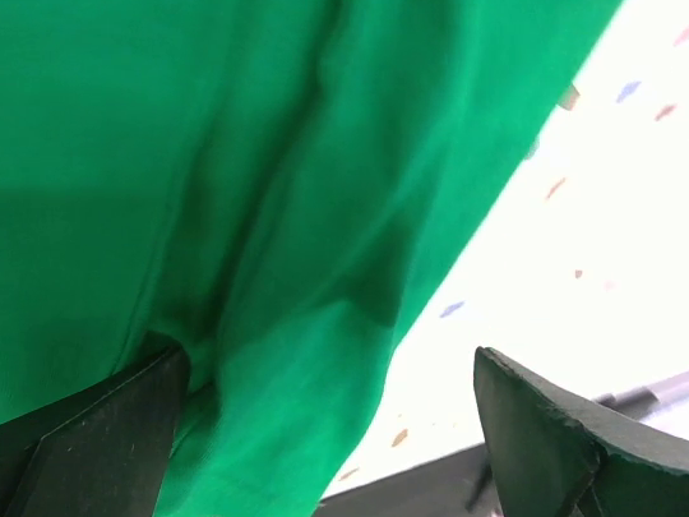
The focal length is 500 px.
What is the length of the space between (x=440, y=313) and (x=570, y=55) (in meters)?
0.103

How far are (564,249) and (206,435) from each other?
6.55 inches

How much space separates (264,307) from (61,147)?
0.193ft

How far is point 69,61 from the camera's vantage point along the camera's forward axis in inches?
3.65

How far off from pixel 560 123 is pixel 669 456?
0.127 metres

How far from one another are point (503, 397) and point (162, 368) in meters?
0.086

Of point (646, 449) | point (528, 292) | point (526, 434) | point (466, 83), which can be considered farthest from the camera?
point (528, 292)

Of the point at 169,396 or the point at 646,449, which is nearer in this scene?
the point at 646,449

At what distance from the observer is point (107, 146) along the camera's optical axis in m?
0.103

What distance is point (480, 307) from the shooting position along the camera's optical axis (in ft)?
0.698

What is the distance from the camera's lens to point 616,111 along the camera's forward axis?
0.177 metres

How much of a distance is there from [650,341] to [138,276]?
0.360 meters

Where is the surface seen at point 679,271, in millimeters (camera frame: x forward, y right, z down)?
(298, 205, 8)

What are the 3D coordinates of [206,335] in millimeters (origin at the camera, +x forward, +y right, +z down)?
(136, -38, 21)

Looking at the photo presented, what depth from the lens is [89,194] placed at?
10.7 centimetres

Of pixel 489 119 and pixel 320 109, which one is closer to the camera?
pixel 320 109

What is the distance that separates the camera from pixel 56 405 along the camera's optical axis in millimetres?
97

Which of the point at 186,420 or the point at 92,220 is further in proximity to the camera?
the point at 186,420

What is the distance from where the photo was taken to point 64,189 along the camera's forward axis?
0.342ft

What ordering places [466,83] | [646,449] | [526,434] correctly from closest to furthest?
[646,449] < [526,434] < [466,83]

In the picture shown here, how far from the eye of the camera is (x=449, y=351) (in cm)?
22.3

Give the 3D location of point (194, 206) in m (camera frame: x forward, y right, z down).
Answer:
(0.119, -0.036, -0.012)

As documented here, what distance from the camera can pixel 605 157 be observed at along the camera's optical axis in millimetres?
191
